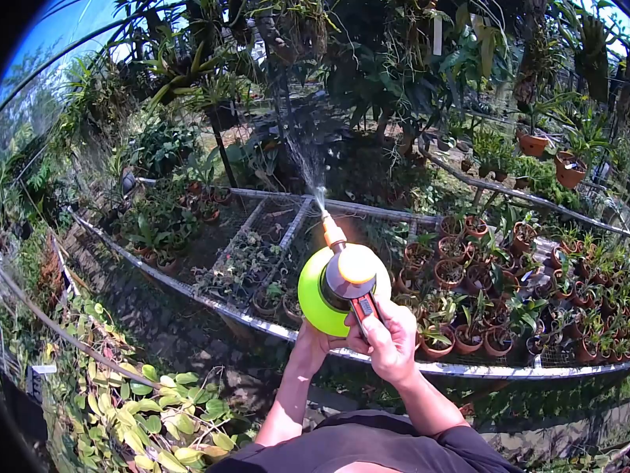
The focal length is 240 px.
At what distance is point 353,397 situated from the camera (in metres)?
1.22

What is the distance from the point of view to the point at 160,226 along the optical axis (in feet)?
4.70

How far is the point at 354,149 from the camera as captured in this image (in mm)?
2300

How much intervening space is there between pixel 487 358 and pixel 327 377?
917 mm

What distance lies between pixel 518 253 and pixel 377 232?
88.6cm

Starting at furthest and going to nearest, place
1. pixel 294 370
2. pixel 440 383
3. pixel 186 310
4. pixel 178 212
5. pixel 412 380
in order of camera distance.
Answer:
1. pixel 186 310
2. pixel 178 212
3. pixel 440 383
4. pixel 294 370
5. pixel 412 380

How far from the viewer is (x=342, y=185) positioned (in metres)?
2.31

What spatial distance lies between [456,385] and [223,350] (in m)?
1.59

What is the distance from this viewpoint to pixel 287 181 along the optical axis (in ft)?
6.91

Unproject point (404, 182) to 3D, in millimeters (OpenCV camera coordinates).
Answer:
(884, -548, 2265)

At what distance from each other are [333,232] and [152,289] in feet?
7.36

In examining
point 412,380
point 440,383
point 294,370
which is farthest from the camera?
point 440,383

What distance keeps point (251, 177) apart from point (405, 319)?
2.47 m

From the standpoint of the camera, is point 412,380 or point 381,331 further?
point 412,380

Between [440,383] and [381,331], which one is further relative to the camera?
[440,383]

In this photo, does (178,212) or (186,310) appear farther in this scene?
(186,310)

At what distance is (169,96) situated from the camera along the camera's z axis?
0.57 meters

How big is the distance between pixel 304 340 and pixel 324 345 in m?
0.08

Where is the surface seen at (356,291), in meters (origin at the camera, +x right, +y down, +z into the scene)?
(0.040, 0.054, 0.232)

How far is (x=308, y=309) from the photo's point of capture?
0.35 metres

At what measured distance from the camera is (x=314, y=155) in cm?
211.7

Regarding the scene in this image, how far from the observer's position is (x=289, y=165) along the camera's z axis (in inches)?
81.54

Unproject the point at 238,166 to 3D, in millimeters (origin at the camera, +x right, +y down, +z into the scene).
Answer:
(-883, -801, 2615)
